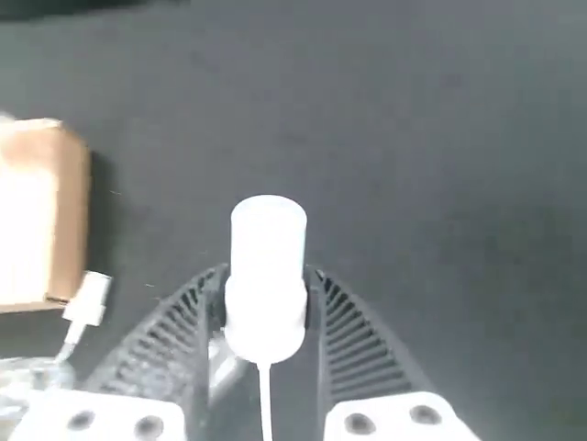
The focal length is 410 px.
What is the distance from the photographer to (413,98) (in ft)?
1.216

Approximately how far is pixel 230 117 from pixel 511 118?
9.73 inches

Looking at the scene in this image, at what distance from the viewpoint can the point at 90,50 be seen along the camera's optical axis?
16.05 inches

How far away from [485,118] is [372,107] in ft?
0.320

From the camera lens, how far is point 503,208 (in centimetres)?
34.2

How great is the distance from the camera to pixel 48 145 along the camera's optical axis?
34.0cm

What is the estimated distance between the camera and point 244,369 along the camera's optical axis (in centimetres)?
32.7

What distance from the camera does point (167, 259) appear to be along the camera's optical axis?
1.161 feet

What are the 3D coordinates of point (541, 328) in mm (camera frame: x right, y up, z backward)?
(185, -82, -318)

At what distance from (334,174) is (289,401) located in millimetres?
188

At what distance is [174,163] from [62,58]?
16.5cm

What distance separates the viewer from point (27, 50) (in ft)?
1.358

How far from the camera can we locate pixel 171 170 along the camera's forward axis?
0.373m

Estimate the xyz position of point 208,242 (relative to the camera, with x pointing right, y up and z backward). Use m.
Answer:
(-0.079, -0.018, -0.355)

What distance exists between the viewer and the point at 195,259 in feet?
1.154

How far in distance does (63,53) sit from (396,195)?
1.153 feet

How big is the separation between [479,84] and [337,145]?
136mm

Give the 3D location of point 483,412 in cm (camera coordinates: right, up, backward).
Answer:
(13.6, -14.2, -30.8)
